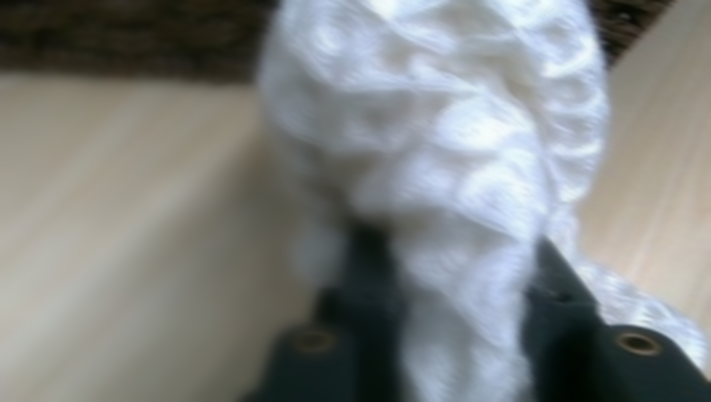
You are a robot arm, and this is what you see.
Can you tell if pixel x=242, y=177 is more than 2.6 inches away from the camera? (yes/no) yes
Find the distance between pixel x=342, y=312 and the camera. About 2.9 inches from the camera.
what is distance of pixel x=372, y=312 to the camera I'd say 2.9 inches.
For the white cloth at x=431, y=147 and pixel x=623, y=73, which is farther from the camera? It would be pixel x=623, y=73.
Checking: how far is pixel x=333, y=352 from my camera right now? It's about 2.6 inches away.
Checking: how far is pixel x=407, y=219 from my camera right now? Pixel x=407, y=219 sits about 3.0 inches away.
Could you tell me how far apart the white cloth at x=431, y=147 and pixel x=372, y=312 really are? Somewhere around 1.0 inches.
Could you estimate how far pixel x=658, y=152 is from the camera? Maybe 6.8 inches.
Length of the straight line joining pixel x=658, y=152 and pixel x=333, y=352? My estimate is 6.3 inches.
